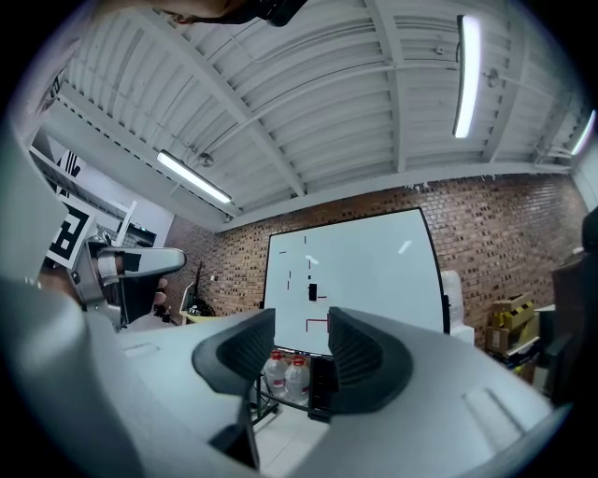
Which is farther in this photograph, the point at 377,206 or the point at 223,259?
the point at 223,259

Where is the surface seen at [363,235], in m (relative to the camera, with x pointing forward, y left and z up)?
(0.893, -0.422, 0.013)

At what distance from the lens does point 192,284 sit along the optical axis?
2.433m

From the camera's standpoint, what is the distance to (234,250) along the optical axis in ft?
8.336

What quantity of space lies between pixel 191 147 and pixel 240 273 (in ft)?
6.852

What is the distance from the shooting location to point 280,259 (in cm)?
111.3

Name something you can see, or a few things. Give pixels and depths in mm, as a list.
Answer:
- eraser (312, 292): 899 mm
- whiteboard (374, 271): 780 mm

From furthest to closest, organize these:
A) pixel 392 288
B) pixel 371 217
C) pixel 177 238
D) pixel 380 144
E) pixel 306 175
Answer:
pixel 177 238 > pixel 306 175 > pixel 380 144 > pixel 371 217 > pixel 392 288

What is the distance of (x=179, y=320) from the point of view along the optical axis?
2.611m

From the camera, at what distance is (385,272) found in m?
0.747

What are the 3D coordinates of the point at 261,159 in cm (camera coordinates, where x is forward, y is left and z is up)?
(184.2, 55.3, 113.0)

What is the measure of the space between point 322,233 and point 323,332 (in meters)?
0.670

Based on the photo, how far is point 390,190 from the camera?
1646mm

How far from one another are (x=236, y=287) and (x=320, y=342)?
6.117 ft

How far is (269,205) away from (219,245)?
4.663 feet

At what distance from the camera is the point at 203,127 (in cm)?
127.7

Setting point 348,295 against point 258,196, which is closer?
point 348,295

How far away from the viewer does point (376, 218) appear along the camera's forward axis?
0.891 metres
